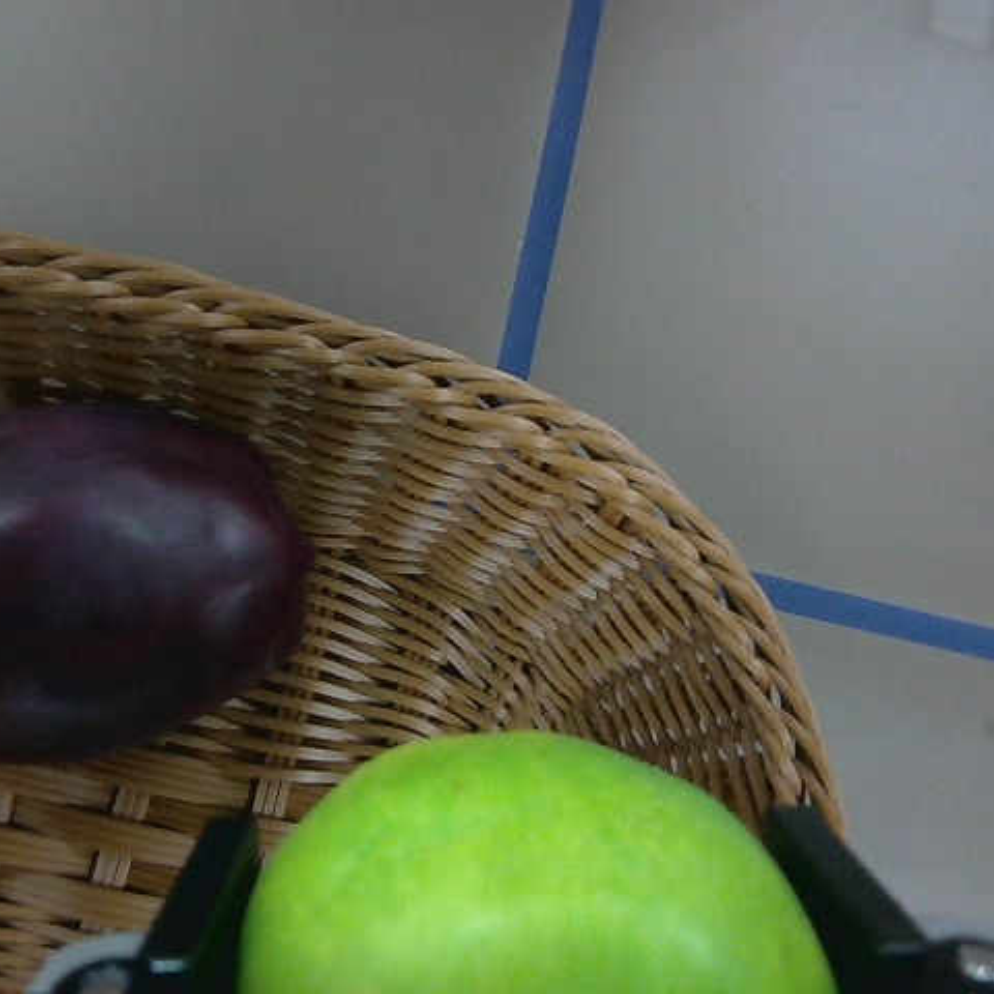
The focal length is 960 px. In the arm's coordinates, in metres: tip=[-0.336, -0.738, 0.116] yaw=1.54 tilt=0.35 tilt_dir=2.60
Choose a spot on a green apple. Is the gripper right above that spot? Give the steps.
Green apple: at (535, 858)
Where the gripper would land: (506, 846)
Gap right in the image ≈ -0.004 m
Gap up in the image ≈ 0.004 m
Image right, in the arm's axes = (cos(yaw), sin(yaw)) = (cos(1.54), sin(1.54)) = (0.031, 1.000)
Image up, in the arm's axes = (-sin(yaw), cos(yaw)) = (-1.000, 0.031)
Move = gap right × image right + gap up × image up = -0.004 × (0.031, 1.000) + 0.004 × (-1.000, 0.031) = (-0.004, -0.004) m
Target = tip + move = (-0.336, -0.738) + (-0.004, -0.004) = (-0.340, -0.742) m
Length of the move = √((-0.004)² + (-0.004)²) = 0.006 m
Lined up (within 0.02 m)? 0.006 < 0.02, so yes
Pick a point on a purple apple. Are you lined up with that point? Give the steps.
Purple apple: at (81, 582)
Where the gripper would land: (506, 846)
Gap right in the image ≈ -0.077 m
Gap up in the image ≈ 0.048 m
Image right, in the arm's axes = (cos(yaw), sin(yaw)) = (cos(1.54), sin(1.54)) = (0.031, 1.000)
Image up, in the arm's axes = (-sin(yaw), cos(yaw)) = (-1.000, 0.031)
Move = gap right × image right + gap up × image up = -0.077 × (0.031, 1.000) + 0.048 × (-1.000, 0.031) = (-0.050, -0.076) m
Target = tip + move = (-0.336, -0.738) + (-0.050, -0.076) = (-0.386, -0.814) m
Length of the move = √((-0.050)² + (-0.076)²) = 0.091 m
Lined up (within 0.02 m)? 0.091 ≥ 0.02, so no
